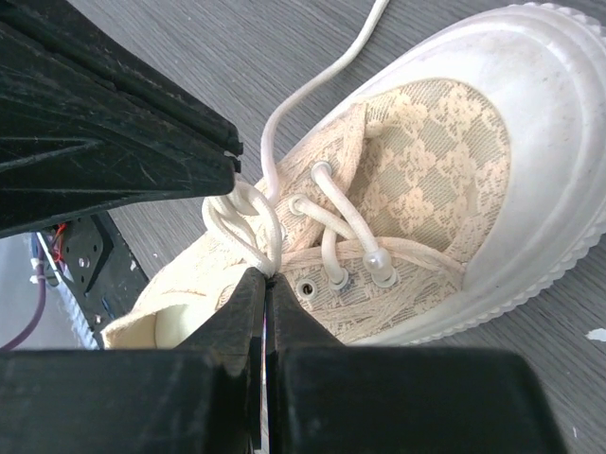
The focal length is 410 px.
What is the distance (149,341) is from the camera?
209 millimetres

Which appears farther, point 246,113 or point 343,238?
point 246,113

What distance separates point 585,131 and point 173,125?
4.12 inches

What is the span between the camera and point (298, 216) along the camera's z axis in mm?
162

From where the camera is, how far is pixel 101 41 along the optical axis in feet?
0.290

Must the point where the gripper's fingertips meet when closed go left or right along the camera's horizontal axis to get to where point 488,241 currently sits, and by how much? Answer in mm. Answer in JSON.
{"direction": "right", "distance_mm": 68}

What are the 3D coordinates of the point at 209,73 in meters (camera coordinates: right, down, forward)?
(-0.062, -0.102, 0.268)

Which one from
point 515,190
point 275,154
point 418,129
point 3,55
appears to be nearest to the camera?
point 3,55

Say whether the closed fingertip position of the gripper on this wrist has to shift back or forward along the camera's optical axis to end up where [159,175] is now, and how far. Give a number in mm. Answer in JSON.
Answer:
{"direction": "back", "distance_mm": 43}

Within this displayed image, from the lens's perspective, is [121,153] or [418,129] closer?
[121,153]

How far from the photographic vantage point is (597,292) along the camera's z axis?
0.149 metres

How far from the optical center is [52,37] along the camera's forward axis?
0.265ft

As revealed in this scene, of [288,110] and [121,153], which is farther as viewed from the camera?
[288,110]

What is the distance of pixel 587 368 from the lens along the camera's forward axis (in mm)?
152

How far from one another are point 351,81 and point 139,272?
0.737ft

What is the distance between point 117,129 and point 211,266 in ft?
0.327

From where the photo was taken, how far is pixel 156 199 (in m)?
0.114

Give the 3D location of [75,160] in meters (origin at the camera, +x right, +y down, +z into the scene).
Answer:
(-0.057, -0.017, 0.098)

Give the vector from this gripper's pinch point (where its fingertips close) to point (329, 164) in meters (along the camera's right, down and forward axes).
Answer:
(0.024, -0.044, 0.009)

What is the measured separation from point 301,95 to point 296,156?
6.1 centimetres

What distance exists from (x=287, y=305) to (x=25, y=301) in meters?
0.510

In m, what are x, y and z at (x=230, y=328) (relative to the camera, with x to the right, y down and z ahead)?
(-0.016, 0.023, 0.090)

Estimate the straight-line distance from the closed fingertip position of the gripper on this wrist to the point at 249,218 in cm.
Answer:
2.6

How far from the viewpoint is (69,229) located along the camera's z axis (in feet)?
1.251

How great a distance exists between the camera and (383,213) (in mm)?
162

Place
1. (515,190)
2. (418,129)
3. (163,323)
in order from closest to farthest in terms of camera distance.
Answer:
(515,190), (418,129), (163,323)

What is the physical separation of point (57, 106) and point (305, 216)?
0.098 meters
